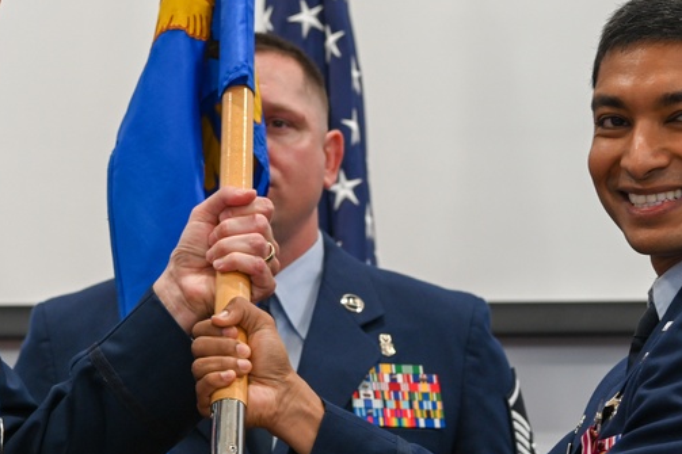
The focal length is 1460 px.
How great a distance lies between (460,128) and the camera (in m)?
4.51

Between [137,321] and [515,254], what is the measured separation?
207 centimetres

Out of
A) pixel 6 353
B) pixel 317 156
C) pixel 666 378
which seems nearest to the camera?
pixel 666 378

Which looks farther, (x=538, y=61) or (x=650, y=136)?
(x=538, y=61)

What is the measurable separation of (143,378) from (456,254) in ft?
6.62

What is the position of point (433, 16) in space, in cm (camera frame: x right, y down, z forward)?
(28, -65, 453)

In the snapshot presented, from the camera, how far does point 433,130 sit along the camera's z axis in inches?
177

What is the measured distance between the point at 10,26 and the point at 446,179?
1414 millimetres

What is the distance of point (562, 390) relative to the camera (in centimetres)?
432

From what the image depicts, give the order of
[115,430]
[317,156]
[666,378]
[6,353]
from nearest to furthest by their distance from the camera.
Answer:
[666,378], [115,430], [317,156], [6,353]

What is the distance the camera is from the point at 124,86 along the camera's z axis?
4.43 metres

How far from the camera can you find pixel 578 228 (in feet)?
14.6

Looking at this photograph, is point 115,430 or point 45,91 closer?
point 115,430

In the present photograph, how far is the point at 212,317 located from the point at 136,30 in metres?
2.13

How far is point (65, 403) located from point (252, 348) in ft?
1.28

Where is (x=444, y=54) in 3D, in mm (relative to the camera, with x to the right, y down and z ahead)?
(317, -531, 4519)

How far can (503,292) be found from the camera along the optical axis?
444cm

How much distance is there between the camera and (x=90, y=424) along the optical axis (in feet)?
8.57

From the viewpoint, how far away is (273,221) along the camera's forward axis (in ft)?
10.6

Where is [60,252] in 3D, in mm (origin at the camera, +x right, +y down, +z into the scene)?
(-844, 78, 4366)

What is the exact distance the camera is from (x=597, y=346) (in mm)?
4366

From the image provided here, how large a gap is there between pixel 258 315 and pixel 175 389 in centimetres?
21
